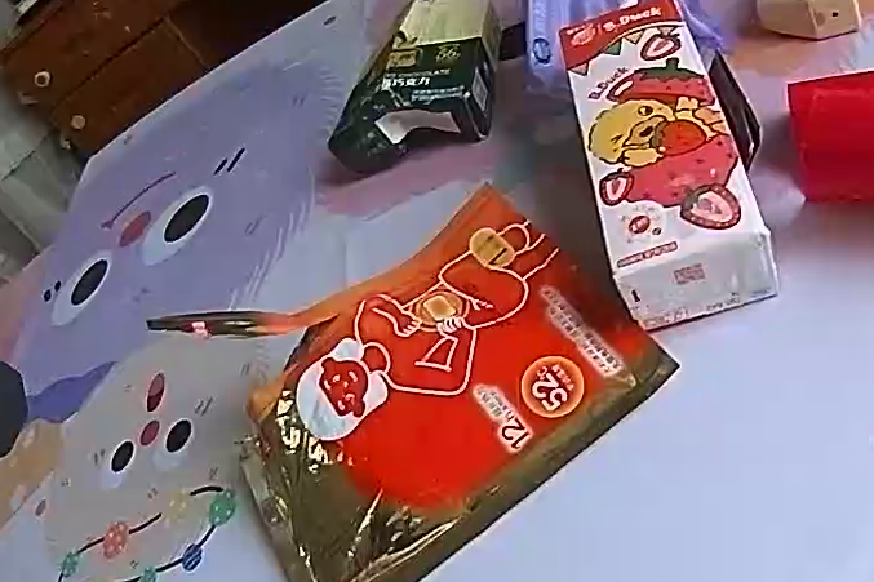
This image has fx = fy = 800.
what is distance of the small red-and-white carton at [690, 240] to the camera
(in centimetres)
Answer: 24.5 cm
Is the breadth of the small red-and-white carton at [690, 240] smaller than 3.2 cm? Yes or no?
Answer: no
